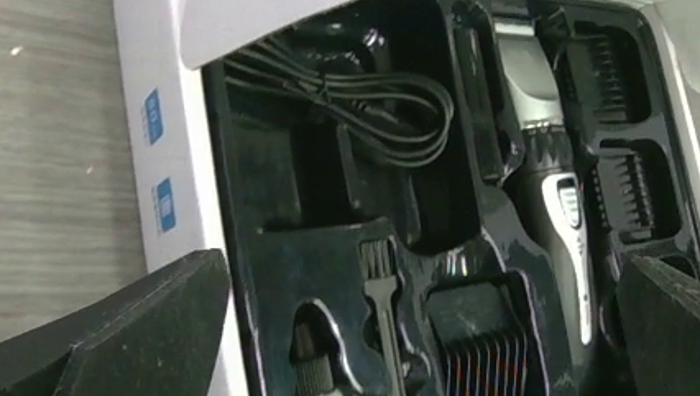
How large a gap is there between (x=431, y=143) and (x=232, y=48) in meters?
0.105

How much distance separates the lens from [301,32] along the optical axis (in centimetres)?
26.8

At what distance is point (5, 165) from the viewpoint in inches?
9.41

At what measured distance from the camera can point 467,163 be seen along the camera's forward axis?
278 millimetres

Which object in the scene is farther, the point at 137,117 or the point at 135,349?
the point at 137,117

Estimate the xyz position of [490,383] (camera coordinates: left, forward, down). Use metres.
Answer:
(-0.053, 0.263, 0.069)

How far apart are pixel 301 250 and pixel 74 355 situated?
0.457 feet

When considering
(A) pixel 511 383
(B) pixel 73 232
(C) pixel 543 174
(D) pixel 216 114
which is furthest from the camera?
(C) pixel 543 174

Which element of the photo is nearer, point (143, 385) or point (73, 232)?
point (143, 385)

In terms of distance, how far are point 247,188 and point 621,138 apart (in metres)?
0.199

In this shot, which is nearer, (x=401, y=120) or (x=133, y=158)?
(x=133, y=158)

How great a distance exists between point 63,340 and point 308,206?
0.494 feet

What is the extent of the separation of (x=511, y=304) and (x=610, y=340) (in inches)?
2.46

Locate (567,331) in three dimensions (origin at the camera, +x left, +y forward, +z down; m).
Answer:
(-0.092, 0.292, 0.056)

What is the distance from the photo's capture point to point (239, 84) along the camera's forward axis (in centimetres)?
24.2

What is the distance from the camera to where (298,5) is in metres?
0.174

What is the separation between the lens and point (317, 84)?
25.6 centimetres

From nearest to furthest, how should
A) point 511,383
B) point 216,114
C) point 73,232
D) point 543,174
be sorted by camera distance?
point 216,114 < point 73,232 < point 511,383 < point 543,174

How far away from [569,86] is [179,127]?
0.194m

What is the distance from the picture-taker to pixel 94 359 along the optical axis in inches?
3.79

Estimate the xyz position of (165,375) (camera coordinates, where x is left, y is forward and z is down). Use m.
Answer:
(0.029, 0.120, 0.029)

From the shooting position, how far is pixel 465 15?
29.5 centimetres

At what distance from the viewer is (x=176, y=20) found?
21.4cm
